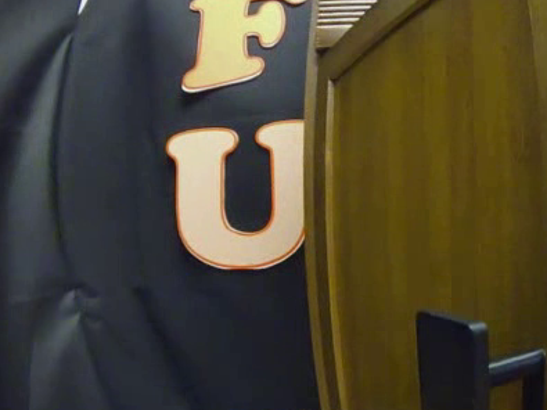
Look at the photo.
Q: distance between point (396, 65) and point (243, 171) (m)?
0.640
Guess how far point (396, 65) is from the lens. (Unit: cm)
24.1
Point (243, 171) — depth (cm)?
86.7
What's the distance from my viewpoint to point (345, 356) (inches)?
13.2
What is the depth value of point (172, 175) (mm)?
915
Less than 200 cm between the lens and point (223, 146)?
Yes
